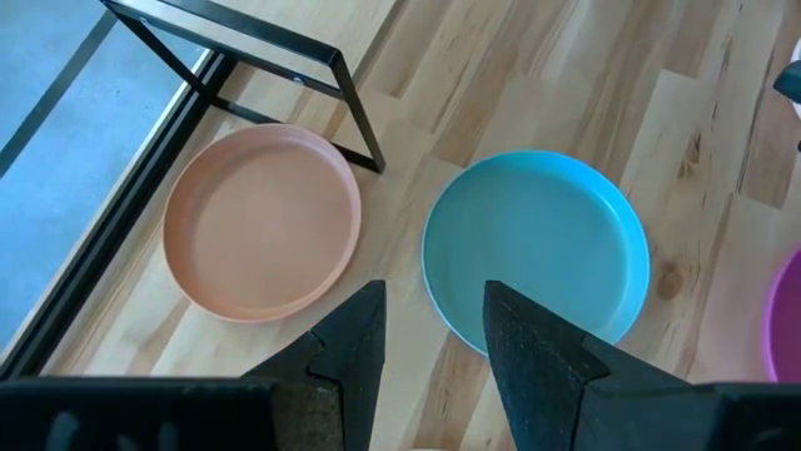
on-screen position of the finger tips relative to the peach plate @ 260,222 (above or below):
below
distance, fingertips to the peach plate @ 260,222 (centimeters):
31.4
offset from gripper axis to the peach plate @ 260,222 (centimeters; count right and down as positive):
(-14.7, 7.1)
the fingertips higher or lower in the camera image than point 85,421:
higher
